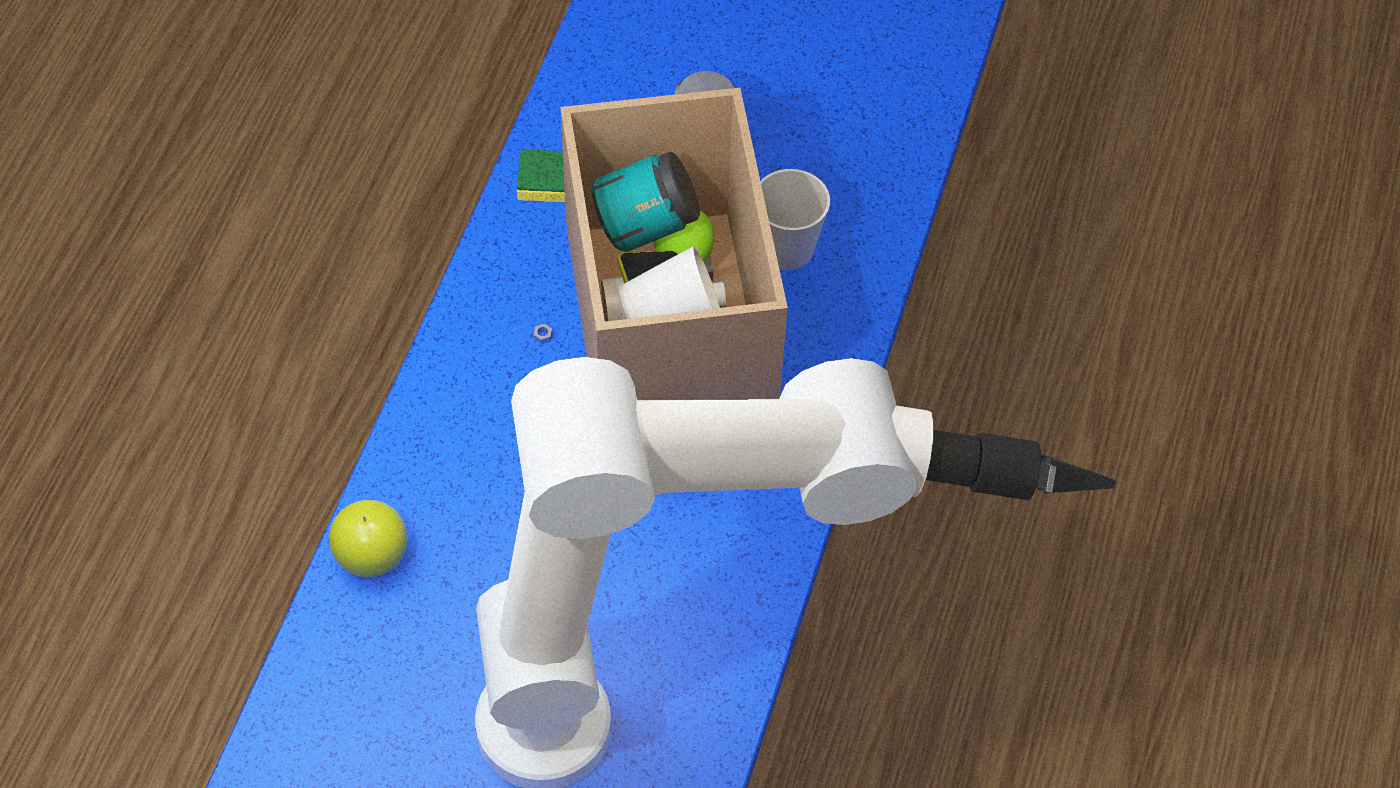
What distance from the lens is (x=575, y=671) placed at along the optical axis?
220.0 centimetres

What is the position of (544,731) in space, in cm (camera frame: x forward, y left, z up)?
(231.6, 15.4, -33.4)

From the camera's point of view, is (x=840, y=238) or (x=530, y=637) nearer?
(x=530, y=637)

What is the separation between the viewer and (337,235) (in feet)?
11.854

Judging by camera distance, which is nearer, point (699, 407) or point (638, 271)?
point (699, 407)

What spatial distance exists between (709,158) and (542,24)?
4.132 feet

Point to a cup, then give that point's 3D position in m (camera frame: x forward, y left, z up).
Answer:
(795, 214), at (2.737, -0.112, 0.210)

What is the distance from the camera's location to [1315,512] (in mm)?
3377

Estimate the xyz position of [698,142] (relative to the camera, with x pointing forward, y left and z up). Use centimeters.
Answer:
(264.4, 0.2, 28.4)

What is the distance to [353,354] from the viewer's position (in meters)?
3.494

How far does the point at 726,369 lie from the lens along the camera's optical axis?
8.237 ft

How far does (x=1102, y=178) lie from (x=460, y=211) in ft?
3.322

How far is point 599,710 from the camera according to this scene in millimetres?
2381

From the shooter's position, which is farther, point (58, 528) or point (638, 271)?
point (58, 528)

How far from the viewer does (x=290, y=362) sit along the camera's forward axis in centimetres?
348.5

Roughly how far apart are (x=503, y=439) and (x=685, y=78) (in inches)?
19.17

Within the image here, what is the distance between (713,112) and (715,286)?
0.197m

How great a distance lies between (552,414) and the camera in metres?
1.920
